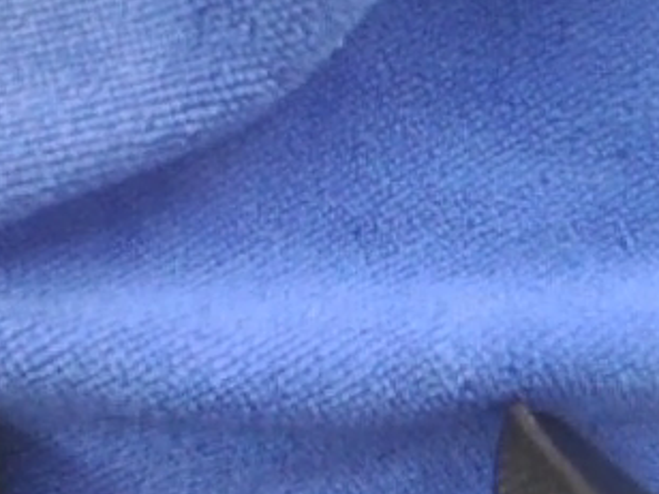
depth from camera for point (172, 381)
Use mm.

114 mm.

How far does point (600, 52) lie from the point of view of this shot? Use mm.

130 mm.

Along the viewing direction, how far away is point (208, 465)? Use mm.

122 mm.

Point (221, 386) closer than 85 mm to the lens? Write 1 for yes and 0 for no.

0

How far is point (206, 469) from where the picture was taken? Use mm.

122 mm.

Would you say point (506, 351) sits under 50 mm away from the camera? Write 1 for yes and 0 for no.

0

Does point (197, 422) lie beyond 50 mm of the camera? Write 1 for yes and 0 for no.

1

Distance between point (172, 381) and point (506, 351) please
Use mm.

37 mm.

